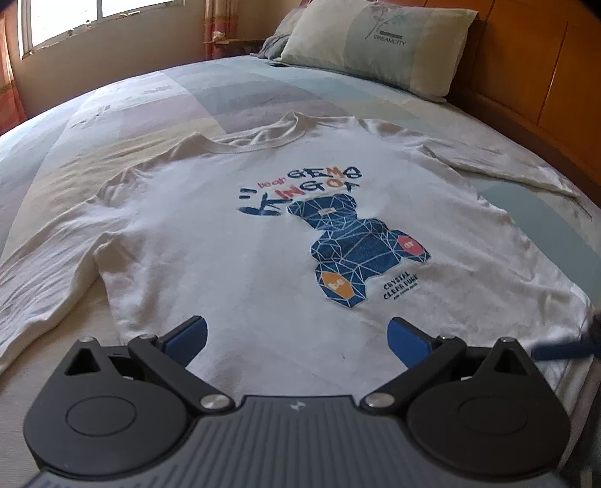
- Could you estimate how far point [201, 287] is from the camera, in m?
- 0.201 m.
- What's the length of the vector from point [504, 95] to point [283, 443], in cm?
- About 95.4 cm, straight-line.
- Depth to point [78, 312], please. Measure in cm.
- Roughly 17.3 cm from the viewpoint.
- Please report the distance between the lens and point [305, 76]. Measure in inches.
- Maybe 29.0 in.
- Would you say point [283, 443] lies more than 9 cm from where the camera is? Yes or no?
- No.
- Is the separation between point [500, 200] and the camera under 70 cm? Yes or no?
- Yes.
